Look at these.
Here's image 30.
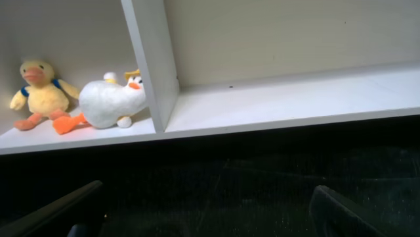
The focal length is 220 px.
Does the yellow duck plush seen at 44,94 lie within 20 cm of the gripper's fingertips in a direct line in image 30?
No.
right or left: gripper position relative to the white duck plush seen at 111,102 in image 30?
right
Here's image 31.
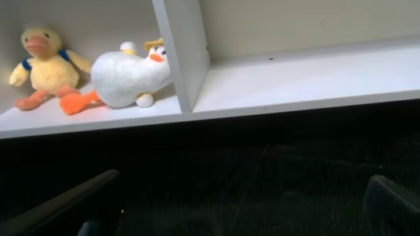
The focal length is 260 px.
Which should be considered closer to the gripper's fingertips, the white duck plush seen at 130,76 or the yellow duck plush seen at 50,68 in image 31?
white duck plush
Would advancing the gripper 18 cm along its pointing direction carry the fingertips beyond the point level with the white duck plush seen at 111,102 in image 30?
No.
